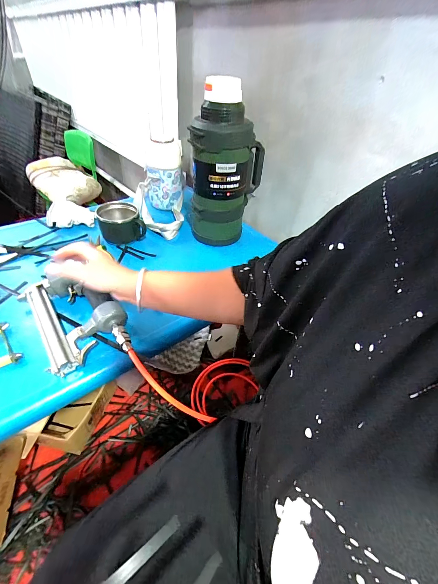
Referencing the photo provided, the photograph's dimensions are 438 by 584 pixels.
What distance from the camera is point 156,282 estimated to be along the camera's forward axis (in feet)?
1.258

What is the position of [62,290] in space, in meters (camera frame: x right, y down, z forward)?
(-0.324, -0.002, 0.523)

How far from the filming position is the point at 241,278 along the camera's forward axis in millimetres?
387

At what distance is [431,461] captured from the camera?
5.17 inches

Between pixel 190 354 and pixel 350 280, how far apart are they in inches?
35.29

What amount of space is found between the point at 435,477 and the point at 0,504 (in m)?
0.837

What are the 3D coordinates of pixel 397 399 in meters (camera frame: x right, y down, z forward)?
(0.101, 0.061, 0.142)

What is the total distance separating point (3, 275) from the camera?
1.867ft

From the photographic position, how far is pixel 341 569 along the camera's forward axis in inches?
5.72

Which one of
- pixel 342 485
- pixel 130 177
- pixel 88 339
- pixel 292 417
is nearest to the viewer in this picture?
pixel 342 485

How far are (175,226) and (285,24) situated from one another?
0.546 metres

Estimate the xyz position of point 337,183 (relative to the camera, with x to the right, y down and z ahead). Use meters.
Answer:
(0.276, -0.253, 0.588)

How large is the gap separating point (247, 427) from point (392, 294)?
0.895 feet

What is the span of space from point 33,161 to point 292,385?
207.2 centimetres

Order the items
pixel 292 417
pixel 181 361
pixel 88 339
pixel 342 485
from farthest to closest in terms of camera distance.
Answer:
pixel 181 361 > pixel 88 339 > pixel 292 417 > pixel 342 485

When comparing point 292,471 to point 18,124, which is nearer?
point 292,471

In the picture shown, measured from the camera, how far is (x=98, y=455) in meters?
0.760

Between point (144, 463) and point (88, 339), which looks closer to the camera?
point (88, 339)

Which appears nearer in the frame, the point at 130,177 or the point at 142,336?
the point at 142,336

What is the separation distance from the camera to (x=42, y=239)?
2.276 ft

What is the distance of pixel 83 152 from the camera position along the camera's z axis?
1619 mm

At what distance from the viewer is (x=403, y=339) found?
14.8 centimetres

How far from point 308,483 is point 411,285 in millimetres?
146
